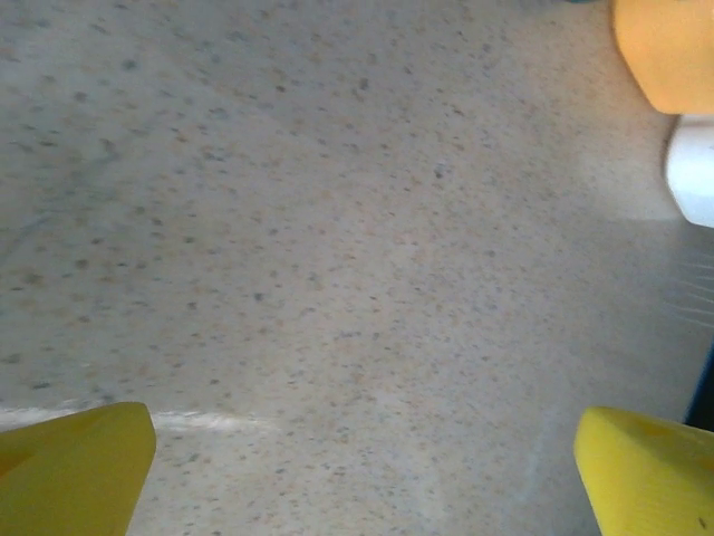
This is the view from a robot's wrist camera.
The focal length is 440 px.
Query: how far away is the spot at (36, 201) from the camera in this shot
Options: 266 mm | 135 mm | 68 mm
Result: 135 mm
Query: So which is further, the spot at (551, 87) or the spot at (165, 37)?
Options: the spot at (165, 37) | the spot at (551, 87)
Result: the spot at (551, 87)
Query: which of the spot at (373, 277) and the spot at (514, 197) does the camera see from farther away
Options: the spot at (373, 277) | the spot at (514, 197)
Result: the spot at (514, 197)
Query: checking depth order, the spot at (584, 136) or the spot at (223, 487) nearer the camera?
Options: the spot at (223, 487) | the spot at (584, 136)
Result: the spot at (223, 487)
